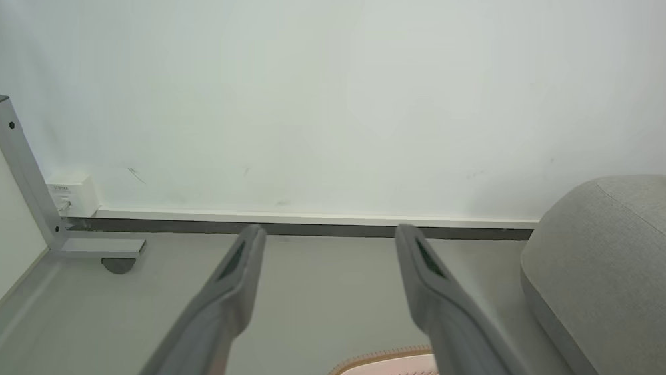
camera proximity the surface at (207, 209) vs the basket near (375, 369): basket near (375, 369)
camera-to-surface at (527, 160) distance (cm): 82.9
range to the surface at (69, 243) (cm): 66.2
